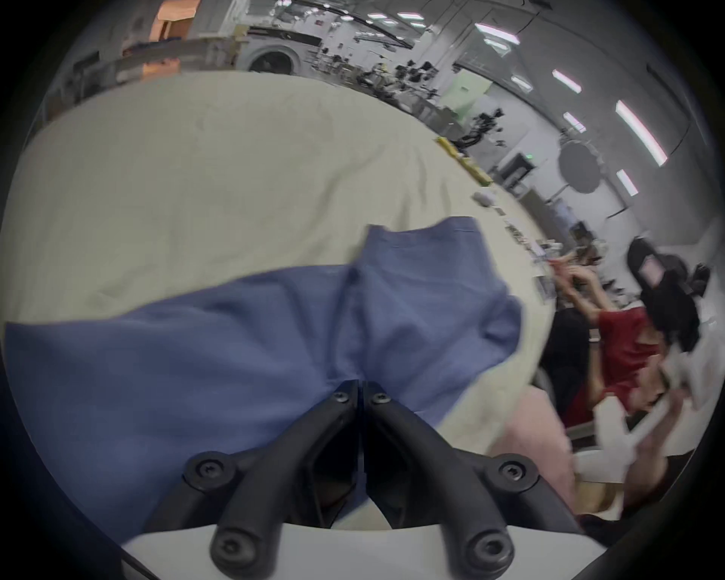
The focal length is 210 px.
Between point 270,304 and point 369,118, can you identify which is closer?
point 270,304

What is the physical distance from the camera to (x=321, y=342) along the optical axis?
100 millimetres

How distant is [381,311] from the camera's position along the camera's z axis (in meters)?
0.113

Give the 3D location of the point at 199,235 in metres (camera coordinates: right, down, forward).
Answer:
(-0.115, -0.039, 0.118)

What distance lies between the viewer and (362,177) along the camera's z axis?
249mm

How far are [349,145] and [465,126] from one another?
5.345 metres

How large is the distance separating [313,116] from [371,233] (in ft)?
0.984

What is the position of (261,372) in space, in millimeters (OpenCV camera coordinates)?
(-55, 44, 102)

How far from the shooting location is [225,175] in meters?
0.152

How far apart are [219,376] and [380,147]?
415 mm

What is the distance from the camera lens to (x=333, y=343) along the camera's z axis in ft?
0.335

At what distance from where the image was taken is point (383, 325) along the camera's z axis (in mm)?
109

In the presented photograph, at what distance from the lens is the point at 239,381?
0.312 feet

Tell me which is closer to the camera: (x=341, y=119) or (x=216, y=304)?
(x=216, y=304)

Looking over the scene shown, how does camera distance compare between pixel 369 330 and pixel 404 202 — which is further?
pixel 404 202

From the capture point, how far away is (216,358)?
0.092 meters

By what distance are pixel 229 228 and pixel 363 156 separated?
0.780 feet

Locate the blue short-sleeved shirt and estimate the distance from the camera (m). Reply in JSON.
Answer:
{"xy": [219, 352], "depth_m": 0.094}
